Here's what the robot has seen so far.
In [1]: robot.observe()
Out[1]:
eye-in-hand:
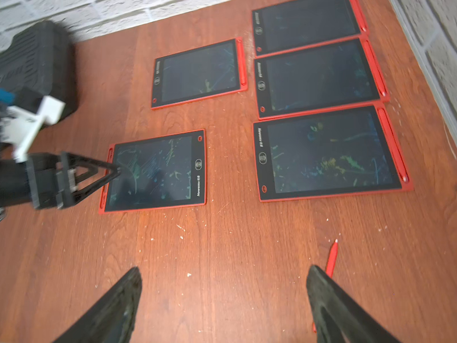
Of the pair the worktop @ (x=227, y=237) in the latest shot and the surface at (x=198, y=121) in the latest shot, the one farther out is the surface at (x=198, y=121) in the latest shot.
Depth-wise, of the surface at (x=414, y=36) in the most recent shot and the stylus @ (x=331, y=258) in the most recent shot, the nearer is the stylus @ (x=331, y=258) in the most recent shot.
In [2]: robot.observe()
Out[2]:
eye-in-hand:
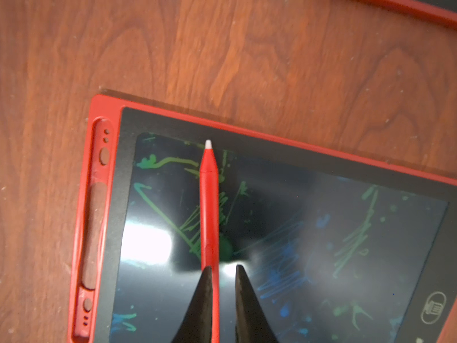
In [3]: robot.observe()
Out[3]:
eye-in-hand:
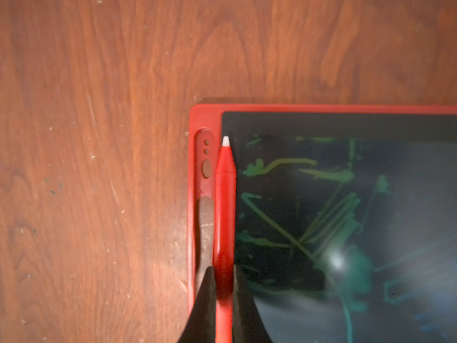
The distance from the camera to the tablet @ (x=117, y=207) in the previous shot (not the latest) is 99 millimetres.
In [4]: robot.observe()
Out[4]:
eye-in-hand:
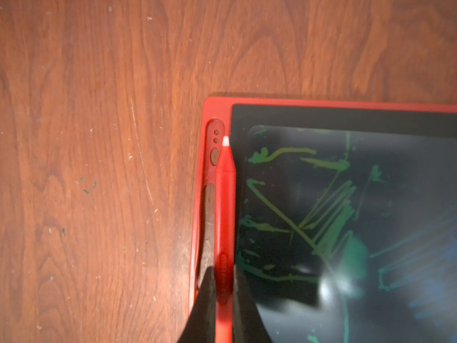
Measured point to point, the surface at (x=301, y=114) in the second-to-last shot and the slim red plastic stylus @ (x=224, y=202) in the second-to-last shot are 47 millimetres apart.
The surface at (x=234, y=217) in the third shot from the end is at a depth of 103 millimetres.
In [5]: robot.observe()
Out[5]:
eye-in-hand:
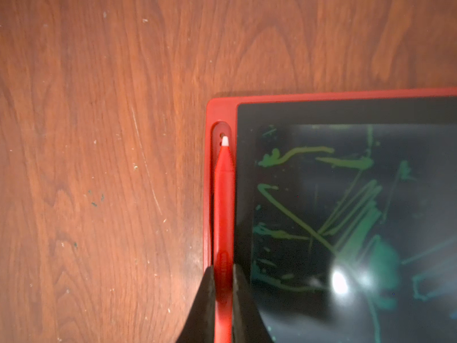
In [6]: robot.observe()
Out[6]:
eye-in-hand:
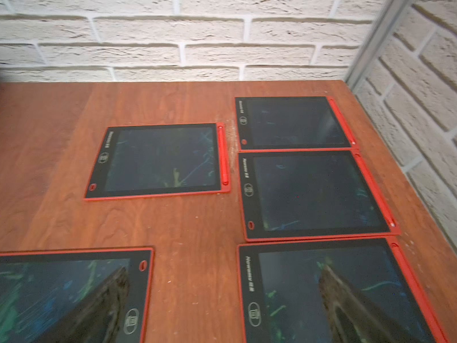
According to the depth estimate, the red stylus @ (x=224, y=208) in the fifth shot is 87 millimetres from the camera.
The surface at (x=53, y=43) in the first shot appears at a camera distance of 473 millimetres.
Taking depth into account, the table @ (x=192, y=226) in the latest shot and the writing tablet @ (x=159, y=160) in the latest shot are 121 millimetres apart.
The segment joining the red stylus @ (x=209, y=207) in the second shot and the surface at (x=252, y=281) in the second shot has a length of 52 millimetres.
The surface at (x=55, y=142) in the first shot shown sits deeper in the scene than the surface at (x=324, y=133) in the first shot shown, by 107 millimetres.
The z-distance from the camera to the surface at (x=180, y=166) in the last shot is 315 millimetres.
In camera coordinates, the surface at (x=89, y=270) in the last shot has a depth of 232 millimetres.
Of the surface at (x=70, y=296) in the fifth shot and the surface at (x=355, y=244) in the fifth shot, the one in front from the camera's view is the surface at (x=355, y=244) in the fifth shot.
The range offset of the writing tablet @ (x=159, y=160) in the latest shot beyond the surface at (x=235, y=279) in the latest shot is 83 millimetres.
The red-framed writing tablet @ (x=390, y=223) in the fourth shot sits 87 millimetres from the camera.
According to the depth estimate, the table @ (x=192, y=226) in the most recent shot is 268 millimetres from the camera.
